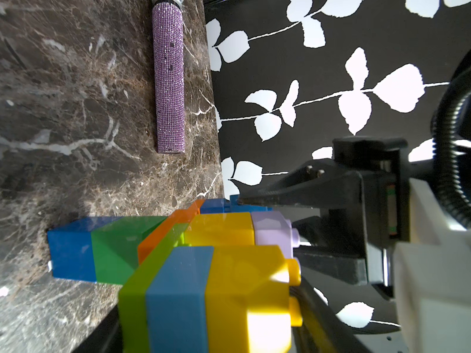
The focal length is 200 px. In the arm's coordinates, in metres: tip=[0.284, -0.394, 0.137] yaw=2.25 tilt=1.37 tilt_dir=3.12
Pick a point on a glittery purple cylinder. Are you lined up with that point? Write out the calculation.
Glittery purple cylinder: at (166, 12)
Spot straight below the gripper: (215, 283)
Offset right in the picture: about 0.039 m, ignoring height (the point only appears left of the landing spot because of the viewpoint)
Offset up in the picture: about 0.284 m
Picture right, in the arm's axes = (cos(yaw), sin(yaw)) = (cos(2.25), sin(2.25)) = (-0.628, 0.778)
Picture up, in the arm's axes = (-sin(yaw), cos(yaw)) = (-0.778, -0.628)
Move = offset right * picture right + offset up * picture up = 0.039 * (-0.628, 0.778) + 0.284 * (-0.778, -0.628) = (-0.245, -0.148) m
Target = tip + move = (0.284, -0.394) + (-0.245, -0.148) = (0.039, -0.542) m
Distance to move = sqrt((-0.245)^2 + (-0.148)^2) = 0.286 m
Lined up (within 0.02 m)? 0.286 >= 0.02, so no
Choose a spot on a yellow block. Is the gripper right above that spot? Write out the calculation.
Yellow block: at (215, 229)
Spot straight below the gripper: (215, 283)
Offset right in the picture: about 0.002 m
Offset up in the picture: about 0.023 m
Picture right, in the arm's axes = (cos(yaw), sin(yaw)) = (cos(2.25), sin(2.25)) = (-0.628, 0.778)
Picture up, in the arm's axes = (-sin(yaw), cos(yaw)) = (-0.778, -0.628)
Move = offset right * picture right + offset up * picture up = 0.002 * (-0.628, 0.778) + 0.023 * (-0.778, -0.628) = (-0.019, -0.013) m
Target = tip + move = (0.284, -0.394) + (-0.019, -0.013) = (0.265, -0.407) m
Distance to move = sqrt((-0.019)^2 + (-0.013)^2) = 0.023 m
Lined up (within 0.02 m)? 0.023 >= 0.02, so no
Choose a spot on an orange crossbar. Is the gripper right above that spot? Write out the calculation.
Orange crossbar: at (182, 216)
Spot straight below the gripper: (215, 283)
Offset right in the picture: about 0.012 m, ignoring height (the point only appears left of the landing spot because of the viewpoint)
Offset up in the picture: about 0.033 m
Picture right, in the arm's axes = (cos(yaw), sin(yaw)) = (cos(2.25), sin(2.25)) = (-0.628, 0.778)
Picture up, in the arm's axes = (-sin(yaw), cos(yaw)) = (-0.778, -0.628)
Move = offset right * picture right + offset up * picture up = 0.012 * (-0.628, 0.778) + 0.033 * (-0.778, -0.628) = (-0.033, -0.011) m
Target = tip + move = (0.284, -0.394) + (-0.033, -0.011) = (0.251, -0.405) m
Distance to move = sqrt((-0.033)^2 + (-0.011)^2) = 0.035 m
Lined up (within 0.02 m)? 0.035 >= 0.02, so no
